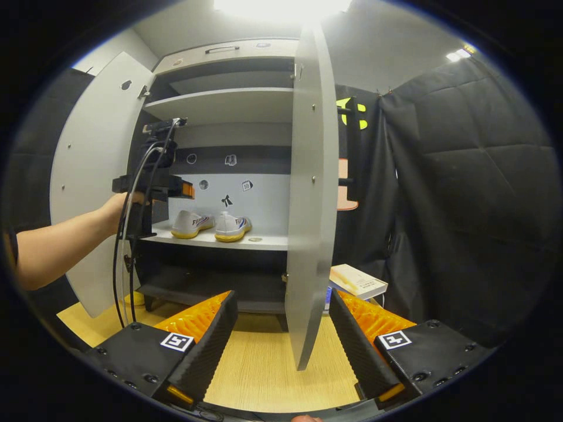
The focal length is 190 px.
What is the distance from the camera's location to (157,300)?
1.591 ft

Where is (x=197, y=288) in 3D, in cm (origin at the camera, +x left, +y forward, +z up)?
(25.7, 48.0, -26.6)

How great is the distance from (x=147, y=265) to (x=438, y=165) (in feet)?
3.89

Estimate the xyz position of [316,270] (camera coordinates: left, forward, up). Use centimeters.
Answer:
(-3.2, 16.0, -6.1)

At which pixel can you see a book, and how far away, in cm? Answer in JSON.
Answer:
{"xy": [358, 281], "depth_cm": 65.4}

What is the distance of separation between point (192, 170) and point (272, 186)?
1.061 ft

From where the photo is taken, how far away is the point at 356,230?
0.95 metres

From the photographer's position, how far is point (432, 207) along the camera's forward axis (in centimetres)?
62.5

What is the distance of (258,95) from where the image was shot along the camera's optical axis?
16.86 inches

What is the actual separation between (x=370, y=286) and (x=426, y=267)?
0.34 metres

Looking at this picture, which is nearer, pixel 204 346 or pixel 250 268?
pixel 204 346

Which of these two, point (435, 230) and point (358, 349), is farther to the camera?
point (435, 230)

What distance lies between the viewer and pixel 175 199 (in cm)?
66.0

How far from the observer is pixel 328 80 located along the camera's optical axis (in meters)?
0.15

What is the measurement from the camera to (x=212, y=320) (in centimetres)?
9.1

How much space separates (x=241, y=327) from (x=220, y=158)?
658 millimetres

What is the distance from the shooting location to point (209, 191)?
664 millimetres

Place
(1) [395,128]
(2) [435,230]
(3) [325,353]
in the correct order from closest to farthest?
(3) [325,353]
(2) [435,230]
(1) [395,128]
